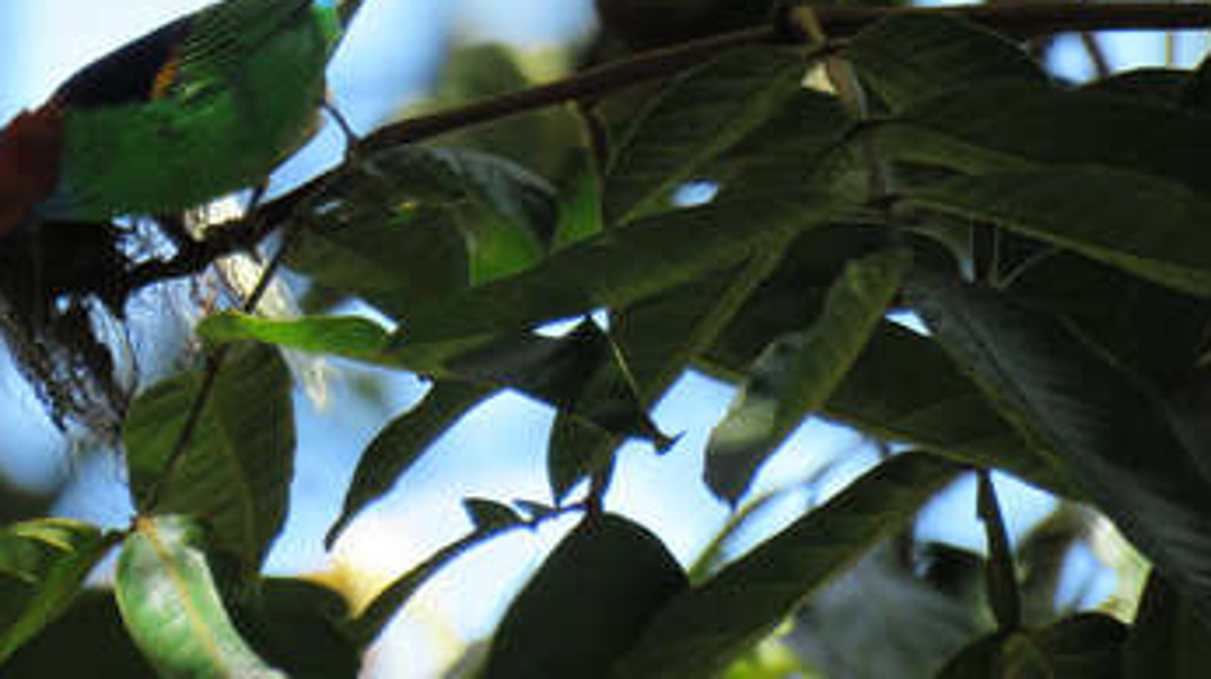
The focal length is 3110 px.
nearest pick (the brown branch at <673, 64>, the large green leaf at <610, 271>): large green leaf
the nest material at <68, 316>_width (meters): 0.029
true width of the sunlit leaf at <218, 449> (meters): 0.031
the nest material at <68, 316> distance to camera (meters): 0.659
